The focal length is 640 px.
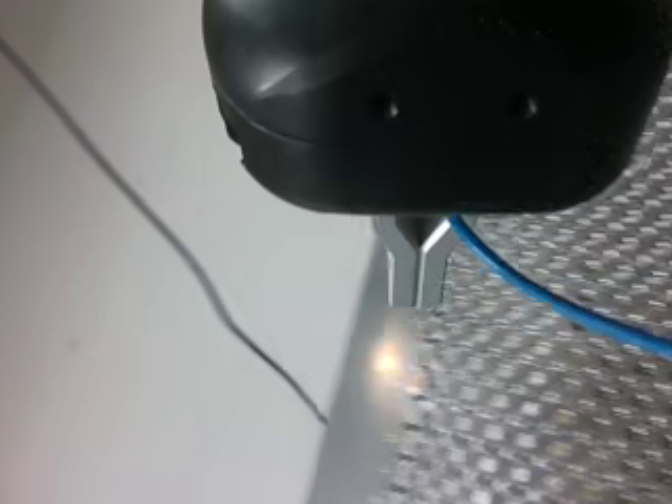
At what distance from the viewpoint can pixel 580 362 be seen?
39.5 cm

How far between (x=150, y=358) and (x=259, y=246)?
123mm

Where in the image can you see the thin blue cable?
(595,326)

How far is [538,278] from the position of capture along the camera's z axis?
0.423 metres

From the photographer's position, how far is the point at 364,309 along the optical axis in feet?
1.508

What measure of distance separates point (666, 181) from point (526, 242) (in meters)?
0.099

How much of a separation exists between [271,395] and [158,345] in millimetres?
111

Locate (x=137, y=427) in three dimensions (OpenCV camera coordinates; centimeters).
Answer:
(-15.1, 13.4, 49.3)

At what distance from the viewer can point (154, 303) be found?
53.0cm

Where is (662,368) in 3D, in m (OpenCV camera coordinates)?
(0.197, 0.070, 0.376)

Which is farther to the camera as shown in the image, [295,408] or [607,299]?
[295,408]

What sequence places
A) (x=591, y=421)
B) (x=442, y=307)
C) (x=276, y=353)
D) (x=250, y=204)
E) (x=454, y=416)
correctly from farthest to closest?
(x=250, y=204) → (x=276, y=353) → (x=442, y=307) → (x=454, y=416) → (x=591, y=421)

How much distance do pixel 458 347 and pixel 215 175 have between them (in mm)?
262

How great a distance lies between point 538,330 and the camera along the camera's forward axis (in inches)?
16.16

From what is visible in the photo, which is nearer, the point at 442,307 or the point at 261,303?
the point at 442,307

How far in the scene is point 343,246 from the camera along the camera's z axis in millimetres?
486

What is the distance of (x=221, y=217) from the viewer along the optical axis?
1.760ft

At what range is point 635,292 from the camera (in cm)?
39.8
